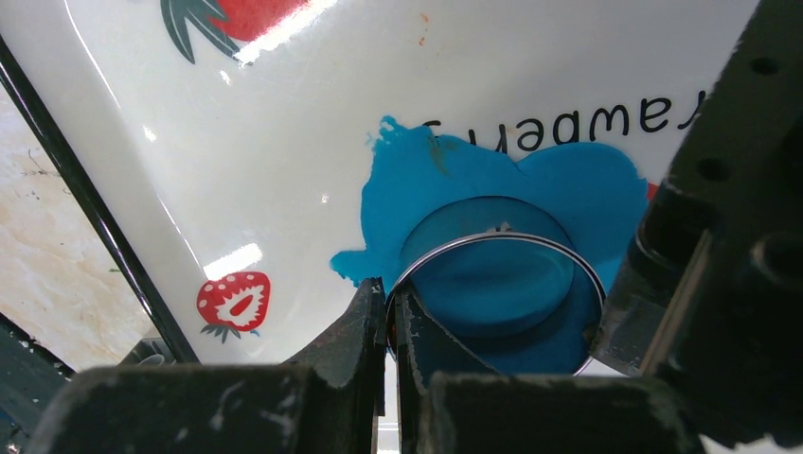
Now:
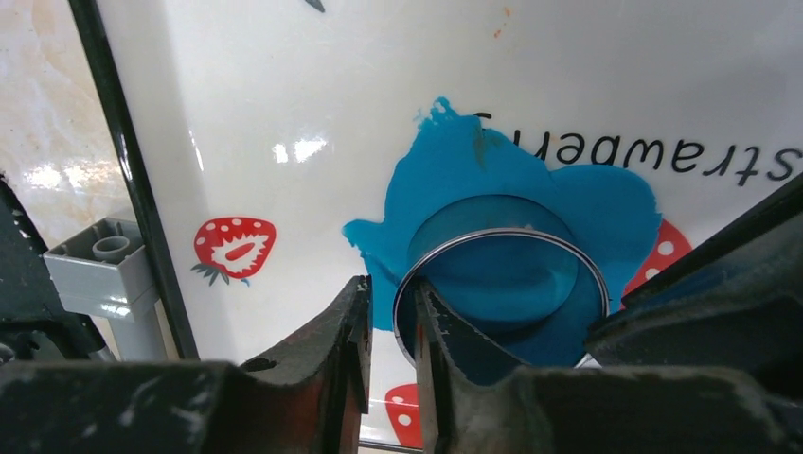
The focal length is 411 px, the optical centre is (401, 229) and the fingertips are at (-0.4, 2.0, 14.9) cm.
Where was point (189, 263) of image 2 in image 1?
[197, 326]
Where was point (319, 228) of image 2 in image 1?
[308, 267]
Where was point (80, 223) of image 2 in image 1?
[103, 356]
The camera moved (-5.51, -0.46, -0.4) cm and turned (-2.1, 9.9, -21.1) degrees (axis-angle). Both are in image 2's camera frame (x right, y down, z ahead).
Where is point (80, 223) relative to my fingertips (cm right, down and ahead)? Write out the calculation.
Match in image 1: (103, 356)
Lens distortion: small
With the camera's turn undone = (103, 356) rotated by (2.1, -9.9, 21.1) degrees = (-48, 212)
Disparity in x = -48 - 80 = -128 px
Pixels from centre = -48 - 401 = -449 px
Depth = (focal length * move right - pixels from centre * move ahead) / disparity = (411 * (-5.51) - (-449) * (-0.4)) / (-128) = (-2264.61 - 179.6) / (-128) = -2444.21 / (-128) = 19.1 cm
Right of the camera ≈ -15.1 cm
Down from the camera ≈ -0.3 cm
Offset = (right, down, depth) - fingertips = (-15.1, -0.3, 19.1) - (-0.4, 2.0, 14.9) = (-14.7, -2.3, 4.2) cm
Between the fingers? no
